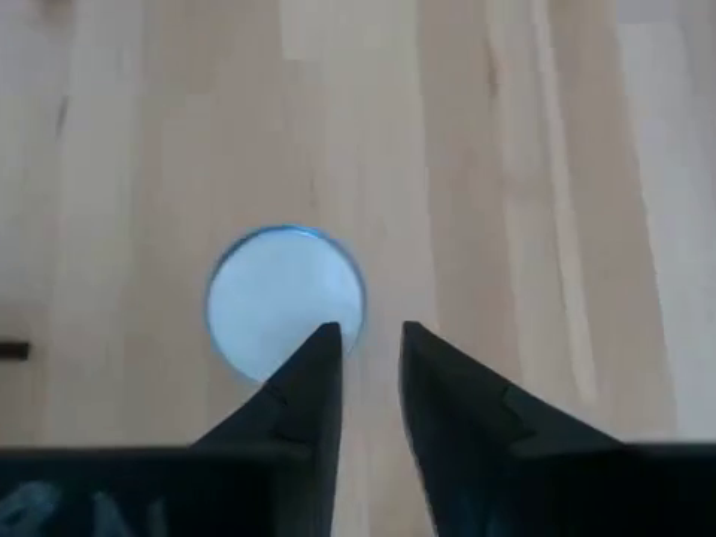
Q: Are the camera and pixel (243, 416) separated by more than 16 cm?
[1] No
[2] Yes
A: [1] No
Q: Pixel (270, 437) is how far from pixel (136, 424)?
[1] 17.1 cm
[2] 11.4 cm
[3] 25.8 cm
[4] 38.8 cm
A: [3] 25.8 cm
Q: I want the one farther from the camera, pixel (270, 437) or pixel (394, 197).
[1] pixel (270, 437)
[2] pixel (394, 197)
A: [2] pixel (394, 197)
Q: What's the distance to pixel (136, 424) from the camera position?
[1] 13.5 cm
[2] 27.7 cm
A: [2] 27.7 cm
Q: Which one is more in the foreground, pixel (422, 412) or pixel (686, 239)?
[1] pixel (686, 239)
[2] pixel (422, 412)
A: [2] pixel (422, 412)
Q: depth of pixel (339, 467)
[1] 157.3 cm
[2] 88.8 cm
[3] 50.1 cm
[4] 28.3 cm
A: [4] 28.3 cm
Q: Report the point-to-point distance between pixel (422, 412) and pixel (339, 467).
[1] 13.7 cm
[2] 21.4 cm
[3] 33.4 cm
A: [2] 21.4 cm
